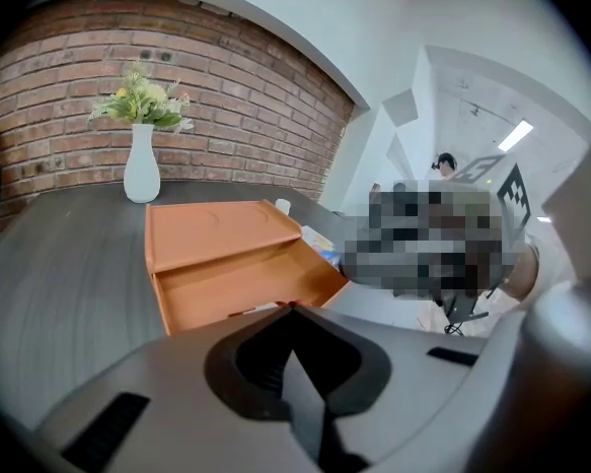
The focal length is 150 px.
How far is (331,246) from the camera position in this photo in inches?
15.57

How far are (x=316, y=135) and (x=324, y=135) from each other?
0.244 feet

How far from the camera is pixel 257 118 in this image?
21.37 inches

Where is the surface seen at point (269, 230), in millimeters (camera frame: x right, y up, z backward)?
(-46, 10, -261)

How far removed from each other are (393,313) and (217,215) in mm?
398

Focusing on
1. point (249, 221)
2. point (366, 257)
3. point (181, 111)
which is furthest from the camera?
point (181, 111)

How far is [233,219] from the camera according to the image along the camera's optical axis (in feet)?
0.822

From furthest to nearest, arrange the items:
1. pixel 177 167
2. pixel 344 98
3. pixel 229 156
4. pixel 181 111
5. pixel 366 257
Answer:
pixel 344 98 → pixel 229 156 → pixel 177 167 → pixel 181 111 → pixel 366 257

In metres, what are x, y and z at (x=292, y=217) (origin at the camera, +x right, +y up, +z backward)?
(-0.010, 0.064, -0.515)

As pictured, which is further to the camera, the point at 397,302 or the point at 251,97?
the point at 251,97

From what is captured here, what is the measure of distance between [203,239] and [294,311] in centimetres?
16.0

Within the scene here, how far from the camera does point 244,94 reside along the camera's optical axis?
44.8cm

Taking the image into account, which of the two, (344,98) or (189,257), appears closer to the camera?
(189,257)

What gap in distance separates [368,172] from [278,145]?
0.713 meters

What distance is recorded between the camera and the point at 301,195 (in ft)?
2.626

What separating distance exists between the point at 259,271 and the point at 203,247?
10.8 centimetres

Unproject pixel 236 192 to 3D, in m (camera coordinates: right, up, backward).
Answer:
(-0.227, 0.171, -0.554)

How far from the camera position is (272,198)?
0.614m

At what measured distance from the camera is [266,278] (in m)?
0.250

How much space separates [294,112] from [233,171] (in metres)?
0.418

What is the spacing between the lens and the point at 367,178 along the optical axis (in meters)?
1.067

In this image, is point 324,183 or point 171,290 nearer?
point 171,290

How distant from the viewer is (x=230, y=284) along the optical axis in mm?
215
